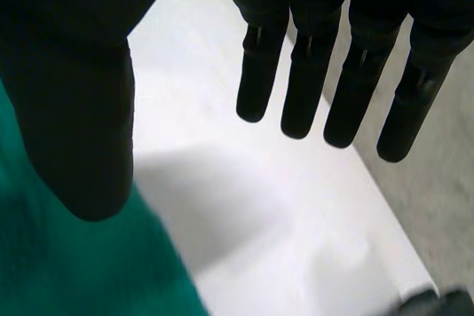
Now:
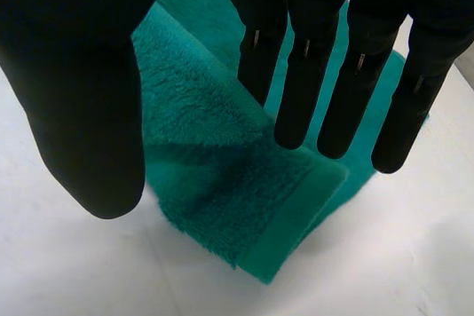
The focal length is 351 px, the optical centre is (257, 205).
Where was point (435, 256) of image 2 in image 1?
[315, 285]
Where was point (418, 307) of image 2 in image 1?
out of view
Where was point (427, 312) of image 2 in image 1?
out of view
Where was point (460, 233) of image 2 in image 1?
[332, 258]
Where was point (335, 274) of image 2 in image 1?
out of view
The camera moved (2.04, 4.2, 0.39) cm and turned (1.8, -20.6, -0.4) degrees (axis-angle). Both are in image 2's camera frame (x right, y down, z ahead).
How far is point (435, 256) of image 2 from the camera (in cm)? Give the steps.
Match in image 1: (315, 285)
Lens distortion: small
Without the rotation = (315, 285) rotated by (-1.8, 20.6, 0.4) degrees = (460, 310)
Disparity in y = 310 - 256 = 54 px
Pixels from centre = 310 - 205 = 105 px
Depth = (focal length · move down - pixels from centre · move ahead) / disparity = (351 · 4.2 - 105 · 0.39) / 54 = (1474.2 - 40.95) / 54 = 1433.25 / 54 = 26.5 cm
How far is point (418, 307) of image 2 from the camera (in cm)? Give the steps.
Match in image 1: out of view, so can't triangulate
Depth by eye ≈ 23.3 cm
